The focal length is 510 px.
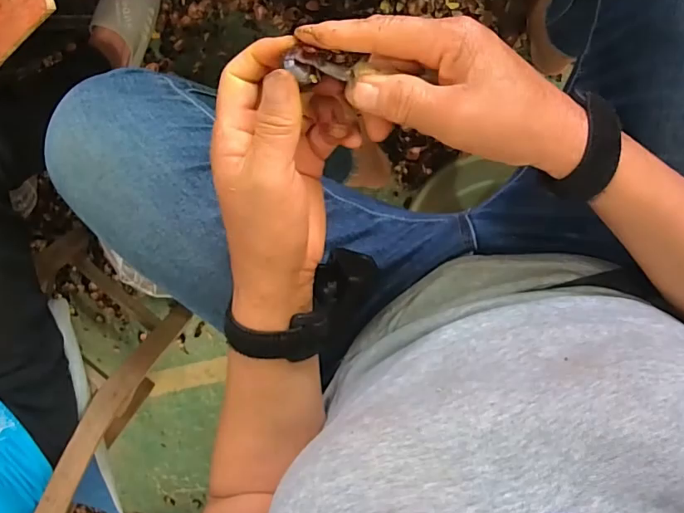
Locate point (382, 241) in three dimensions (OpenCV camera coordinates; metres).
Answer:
(0.033, -0.012, 0.420)

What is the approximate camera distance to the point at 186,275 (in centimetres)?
38.2

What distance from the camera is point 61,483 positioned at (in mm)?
555

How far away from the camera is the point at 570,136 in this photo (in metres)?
0.232

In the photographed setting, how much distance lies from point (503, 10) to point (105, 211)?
1.910 ft

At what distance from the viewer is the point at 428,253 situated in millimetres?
407

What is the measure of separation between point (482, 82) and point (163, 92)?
0.263 meters

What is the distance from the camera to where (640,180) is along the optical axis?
0.774 feet

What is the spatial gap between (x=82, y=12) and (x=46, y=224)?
1.472 ft

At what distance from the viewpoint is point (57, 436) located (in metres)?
0.594

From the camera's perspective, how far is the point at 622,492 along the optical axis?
163mm

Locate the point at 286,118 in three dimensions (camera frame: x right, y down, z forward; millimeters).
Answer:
(-29, -69, 250)

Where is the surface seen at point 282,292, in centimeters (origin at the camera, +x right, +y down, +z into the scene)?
(-3.4, 2.0, 28.7)

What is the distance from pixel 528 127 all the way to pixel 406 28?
7.6 cm

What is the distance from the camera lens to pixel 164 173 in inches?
14.13

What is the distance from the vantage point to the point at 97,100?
0.348 m
